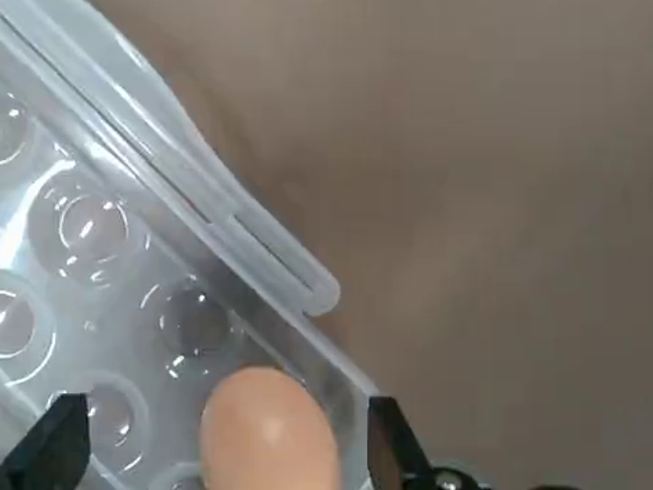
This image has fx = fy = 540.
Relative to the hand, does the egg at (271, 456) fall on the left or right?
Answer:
right
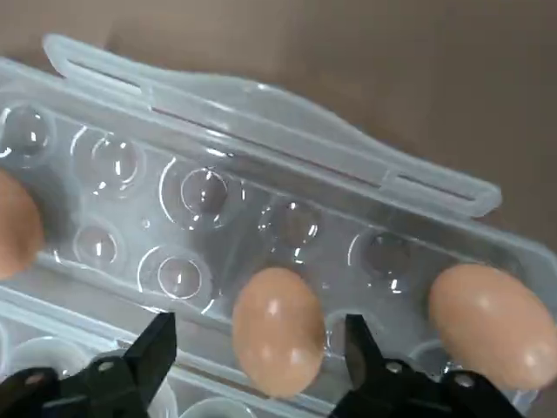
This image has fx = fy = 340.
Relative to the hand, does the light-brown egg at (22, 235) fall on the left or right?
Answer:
left
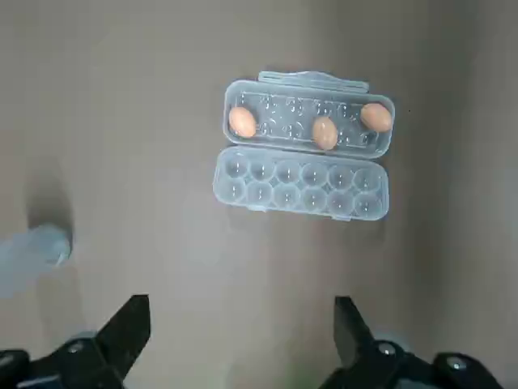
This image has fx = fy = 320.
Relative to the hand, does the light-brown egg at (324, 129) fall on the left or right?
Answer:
right
